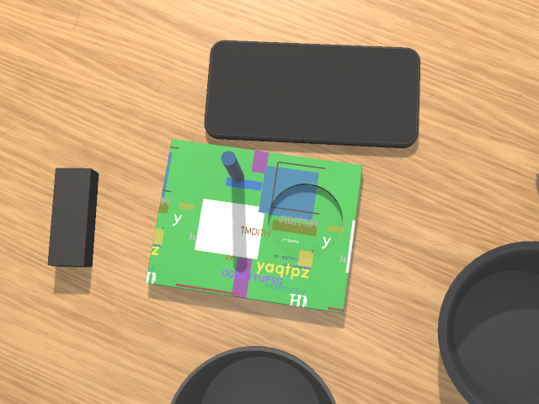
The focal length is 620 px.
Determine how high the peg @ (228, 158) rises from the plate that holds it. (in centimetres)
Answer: 5.7 cm
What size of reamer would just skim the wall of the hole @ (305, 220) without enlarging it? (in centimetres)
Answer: 5.1 cm
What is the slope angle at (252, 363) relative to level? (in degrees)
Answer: 0°
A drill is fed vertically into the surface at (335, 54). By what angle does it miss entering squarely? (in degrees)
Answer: 0°
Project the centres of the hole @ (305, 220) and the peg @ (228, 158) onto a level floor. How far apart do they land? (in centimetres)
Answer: 5.6 cm
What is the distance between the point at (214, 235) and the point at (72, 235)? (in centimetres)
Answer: 9.7 cm
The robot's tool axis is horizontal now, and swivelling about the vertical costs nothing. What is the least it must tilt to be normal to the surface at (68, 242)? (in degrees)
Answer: 90°
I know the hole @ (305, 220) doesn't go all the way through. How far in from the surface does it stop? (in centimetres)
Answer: 0.5 cm
